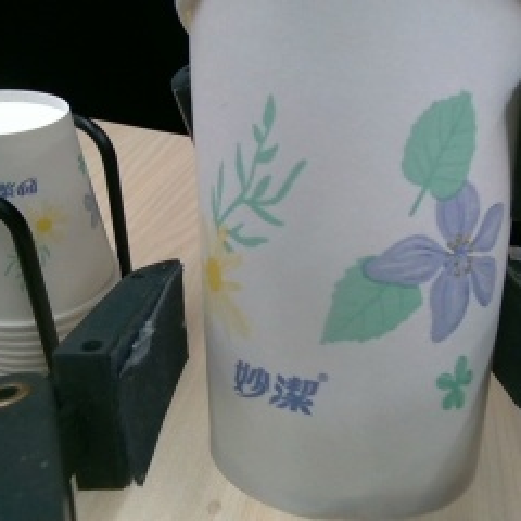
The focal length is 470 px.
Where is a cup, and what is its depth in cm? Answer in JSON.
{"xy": [352, 250], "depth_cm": 6.8}
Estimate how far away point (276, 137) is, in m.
0.067
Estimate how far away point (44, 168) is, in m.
0.175
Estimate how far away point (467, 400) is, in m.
0.081
